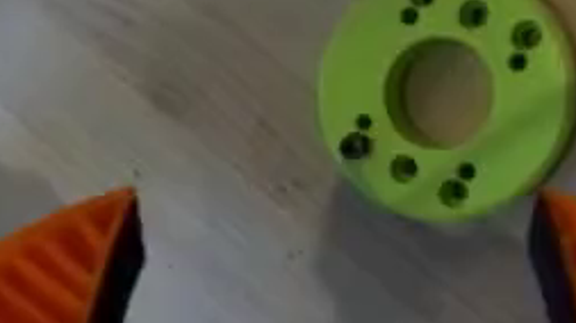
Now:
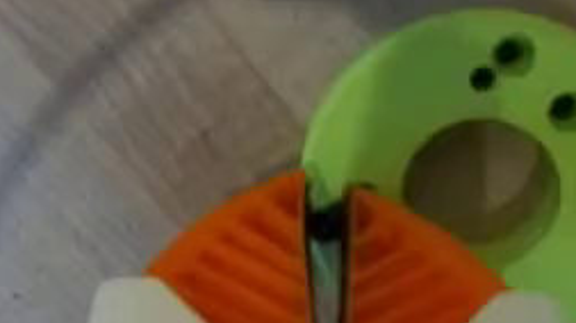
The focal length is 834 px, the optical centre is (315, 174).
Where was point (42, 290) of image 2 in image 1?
[186, 258]
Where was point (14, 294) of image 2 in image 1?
[170, 266]
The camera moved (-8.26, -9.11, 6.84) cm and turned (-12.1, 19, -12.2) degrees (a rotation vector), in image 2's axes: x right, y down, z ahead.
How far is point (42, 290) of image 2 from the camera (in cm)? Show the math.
Match in image 1: (186, 258)
Lens distortion: small
With the camera's turn undone = (186, 258) rotated by (12.1, -19, 12.2) degrees = (-122, 15)
Disparity in y = 15 - 290 = -275 px
Pixels from centre = 15 - 174 = -159 px
Depth = (focal length × move down - pixels from centre × move ahead) / disparity = (834 × (-9.11) - (-159) × 6.84) / (-275) = (-7597.74 - (-1087.56)) / (-275) = -6510.18 / (-275) = 23.7 cm
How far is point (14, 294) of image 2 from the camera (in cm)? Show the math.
Match in image 1: (170, 266)
Lens distortion: small
With the camera's turn undone = (170, 266) rotated by (12.1, -19, 12.2) degrees = (-144, 20)
Disparity in y = 20 - 294 = -274 px
Pixels from centre = 20 - 174 = -154 px
Depth = (focal length × move down - pixels from centre × move ahead) / disparity = (834 × (-9.11) - (-154) × 6.84) / (-274) = (-7597.74 - (-1053.36)) / (-274) = -6544.38 / (-274) = 23.9 cm
